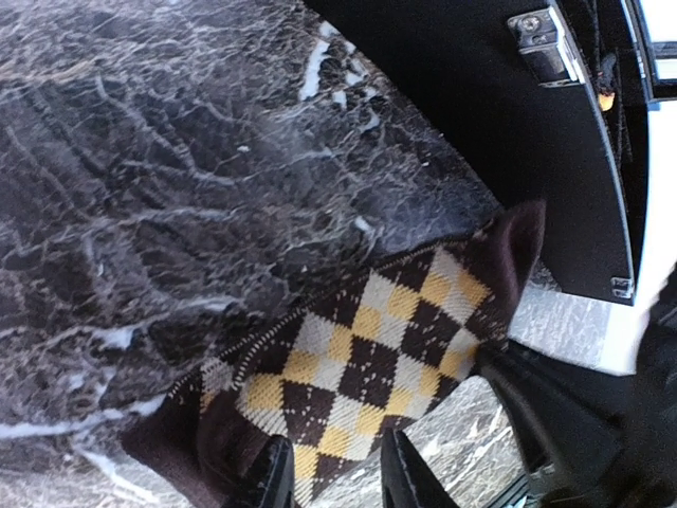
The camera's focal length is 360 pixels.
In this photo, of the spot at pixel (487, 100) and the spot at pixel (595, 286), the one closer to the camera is the spot at pixel (487, 100).
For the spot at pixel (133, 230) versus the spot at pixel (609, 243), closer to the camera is the spot at pixel (133, 230).
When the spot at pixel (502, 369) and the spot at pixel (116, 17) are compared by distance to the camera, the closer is the spot at pixel (116, 17).
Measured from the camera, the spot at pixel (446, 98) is thirteen centimetres away.
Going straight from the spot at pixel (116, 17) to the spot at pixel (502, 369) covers nineteen centimetres.
